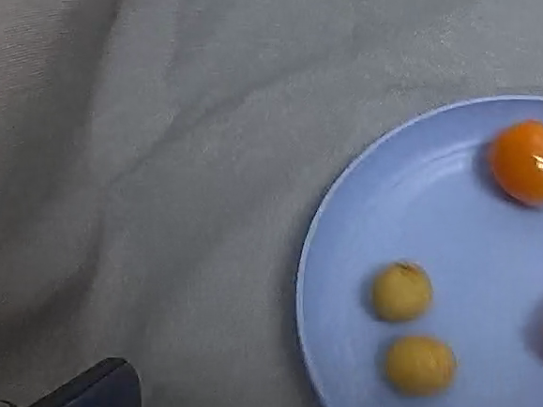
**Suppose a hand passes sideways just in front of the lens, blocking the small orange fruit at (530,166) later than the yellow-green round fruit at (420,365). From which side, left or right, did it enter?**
left

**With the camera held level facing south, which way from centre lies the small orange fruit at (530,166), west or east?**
west

